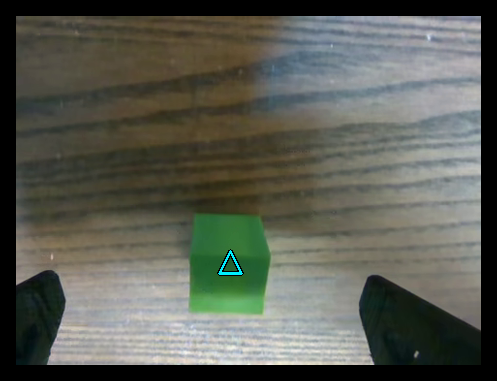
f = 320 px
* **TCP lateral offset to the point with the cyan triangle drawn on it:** 0.6 cm right
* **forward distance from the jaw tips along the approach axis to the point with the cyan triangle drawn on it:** 0.6 cm
